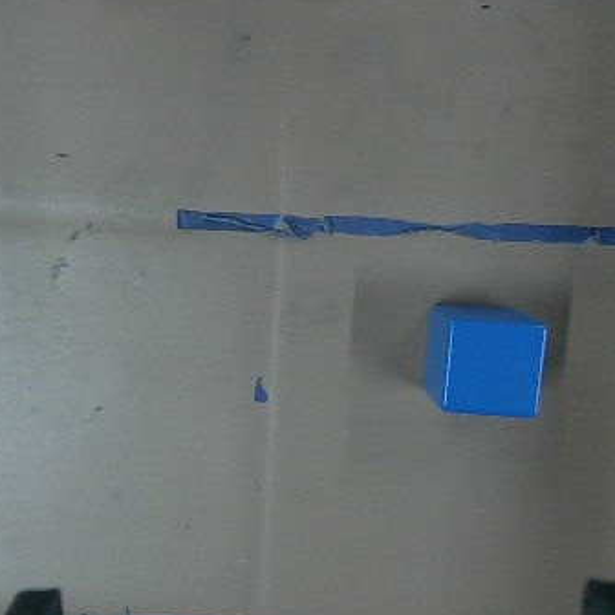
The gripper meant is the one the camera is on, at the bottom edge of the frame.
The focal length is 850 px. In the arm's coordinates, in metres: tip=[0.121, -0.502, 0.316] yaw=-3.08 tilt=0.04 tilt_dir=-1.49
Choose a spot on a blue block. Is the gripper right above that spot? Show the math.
Blue block: pixel (484, 357)
Going straight down, the gripper lands at: (278, 361)
Gap right in the picture ≈ 0.103 m
Gap up in the picture ≈ 0.008 m
Picture right, in the arm's axes = (cos(yaw), sin(yaw)) = (cos(-3.08), sin(-3.08)) = (-0.998, -0.062)
Picture up, in the arm's axes = (-sin(yaw), cos(yaw)) = (0.062, -0.998)
Move = gap right × picture right + gap up × picture up = 0.103 × (-0.998, -0.062) + 0.008 × (0.062, -0.998) = (-0.102, -0.014) m
Target = tip + move = (0.121, -0.502) + (-0.102, -0.014) = (0.019, -0.516) m
Distance to move = √((-0.102)² + (-0.014)²) = 0.103 m
Lined up (within 0.02 m)? 0.103 ≥ 0.02, so no
